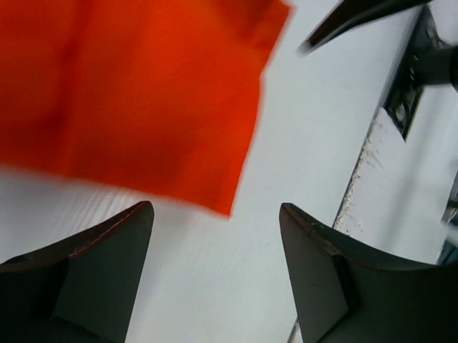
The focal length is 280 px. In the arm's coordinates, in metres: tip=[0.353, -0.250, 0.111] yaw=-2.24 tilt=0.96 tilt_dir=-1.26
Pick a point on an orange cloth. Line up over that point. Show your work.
Orange cloth: at (126, 93)
Going straight down, the gripper lands at: (163, 190)
Error right in the image ~ -0.024 m
Error up in the image ~ 0.064 m
Image right, in the arm's axes = (cos(yaw), sin(yaw)) = (cos(-2.24), sin(-2.24)) = (-0.620, -0.784)
Image up, in the arm's axes = (-sin(yaw), cos(yaw)) = (0.784, -0.620)
Move = error right * image right + error up * image up = -0.024 * (-0.620, -0.784) + 0.064 * (0.784, -0.620) = (0.065, -0.021) m
Target = tip + move = (0.353, -0.250) + (0.065, -0.021) = (0.418, -0.271) m
Distance to move = sqrt(0.065**2 + (-0.021)**2) = 0.068 m
Lined up to begin with (within 0.02 m)? 0.068 >= 0.02, so no
